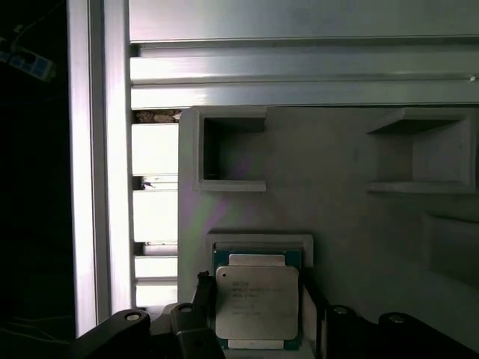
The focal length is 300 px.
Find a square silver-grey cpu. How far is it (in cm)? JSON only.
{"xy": [257, 301], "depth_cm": 15.2}
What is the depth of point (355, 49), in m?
0.175
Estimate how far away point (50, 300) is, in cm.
102.1
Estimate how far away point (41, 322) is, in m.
1.026
